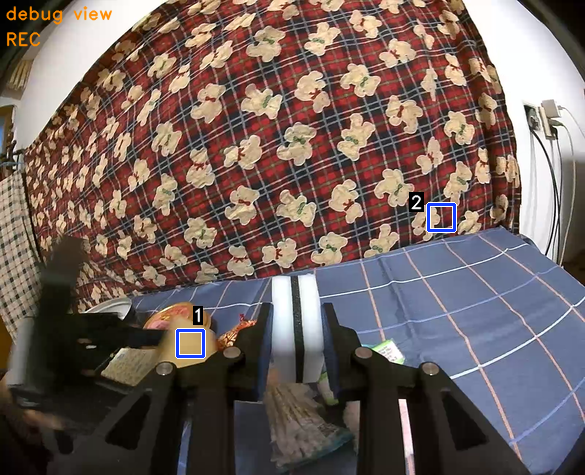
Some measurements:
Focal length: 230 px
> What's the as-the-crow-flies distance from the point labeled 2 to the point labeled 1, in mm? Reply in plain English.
The distance separating the point labeled 2 and the point labeled 1 is roughly 461 mm.
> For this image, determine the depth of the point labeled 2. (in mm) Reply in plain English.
From where the picture was taken, the point labeled 2 is about 377 mm away.
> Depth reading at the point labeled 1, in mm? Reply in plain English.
The range from the camera to the point labeled 1 is 165 mm.
